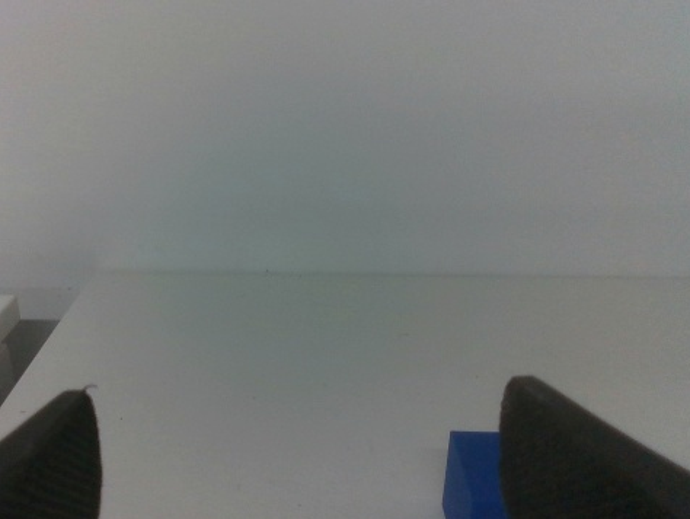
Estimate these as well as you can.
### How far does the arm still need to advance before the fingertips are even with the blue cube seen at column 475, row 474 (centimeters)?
Roughly 16.8 centimeters.

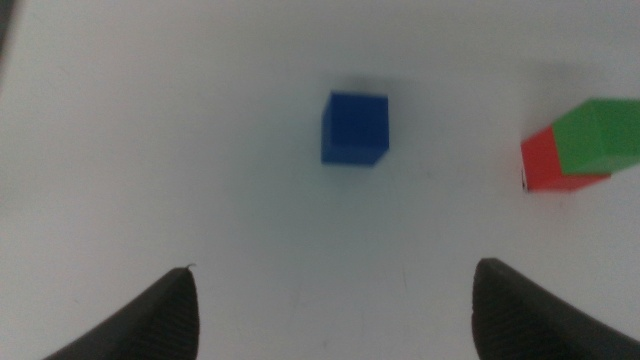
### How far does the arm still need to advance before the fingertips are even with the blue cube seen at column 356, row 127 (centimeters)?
Roughly 27.4 centimeters.

